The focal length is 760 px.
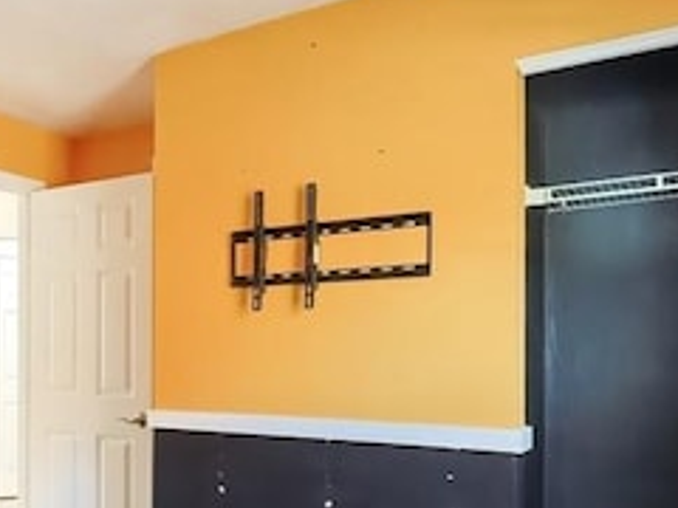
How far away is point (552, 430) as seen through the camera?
9.90ft

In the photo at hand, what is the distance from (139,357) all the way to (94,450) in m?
0.54

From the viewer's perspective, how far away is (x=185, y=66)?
3076 millimetres

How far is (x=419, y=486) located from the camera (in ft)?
8.17

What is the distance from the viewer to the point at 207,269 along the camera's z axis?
295 cm

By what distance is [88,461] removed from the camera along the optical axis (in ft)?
11.3

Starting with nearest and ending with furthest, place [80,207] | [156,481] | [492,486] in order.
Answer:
[492,486], [156,481], [80,207]

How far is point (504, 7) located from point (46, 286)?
2.35 meters

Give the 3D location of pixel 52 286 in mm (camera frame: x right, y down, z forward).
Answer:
(-1436, 153, 3626)

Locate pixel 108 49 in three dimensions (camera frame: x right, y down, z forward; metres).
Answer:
(-0.92, -0.81, 2.99)

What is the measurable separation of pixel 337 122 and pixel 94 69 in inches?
44.0

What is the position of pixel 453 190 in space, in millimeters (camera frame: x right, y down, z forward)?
(319, -184, 2588)

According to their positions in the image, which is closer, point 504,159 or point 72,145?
point 504,159

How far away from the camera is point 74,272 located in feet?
11.8

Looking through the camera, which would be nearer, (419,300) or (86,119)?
(419,300)

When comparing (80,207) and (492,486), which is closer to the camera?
(492,486)

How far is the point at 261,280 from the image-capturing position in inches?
111

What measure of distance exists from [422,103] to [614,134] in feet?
2.50

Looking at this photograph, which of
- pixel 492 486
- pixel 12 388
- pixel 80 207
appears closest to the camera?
pixel 492 486

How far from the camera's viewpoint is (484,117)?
102 inches

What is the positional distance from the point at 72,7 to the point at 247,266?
1.10 meters

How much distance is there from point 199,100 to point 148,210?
25.6 inches

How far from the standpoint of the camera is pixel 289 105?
2870 millimetres
